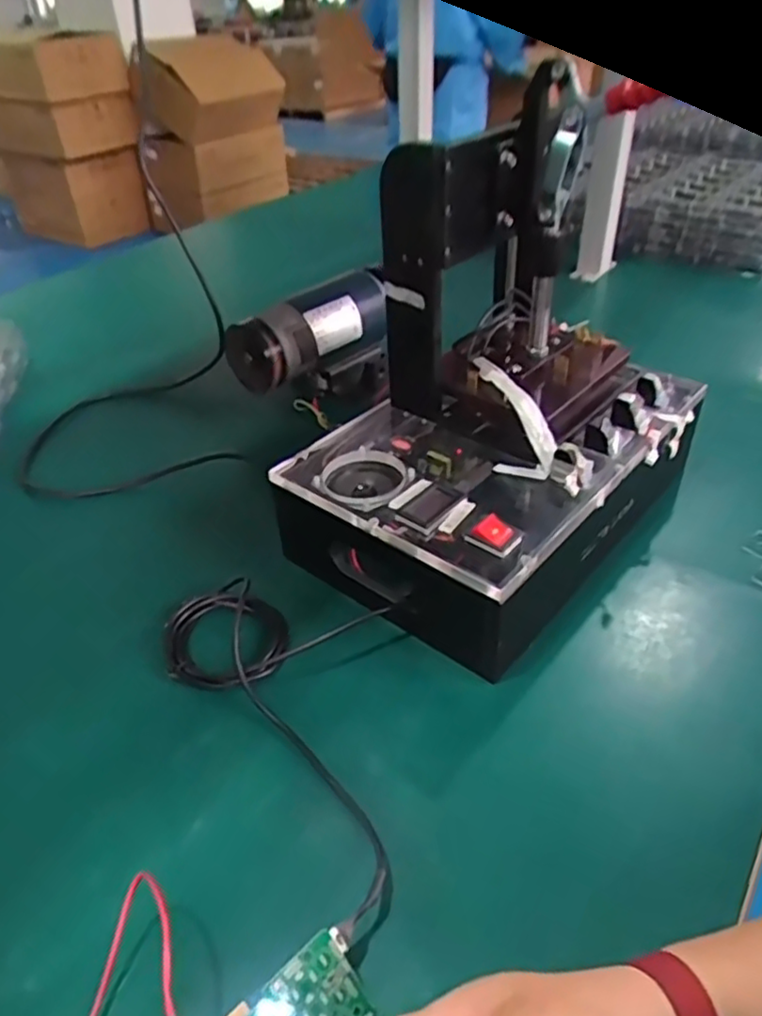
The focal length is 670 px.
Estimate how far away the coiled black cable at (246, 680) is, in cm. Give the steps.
Opposite edges: (343, 623), (353, 964)
Real size ≈ 23.0 cm
Size in pixels = √((353 − 343)² + (964 − 623)²) = 341 px
Distance from the camera = focal length × real size ÷ size in pixels = 670 × 23.0 ÷ 341 = 45.2 cm
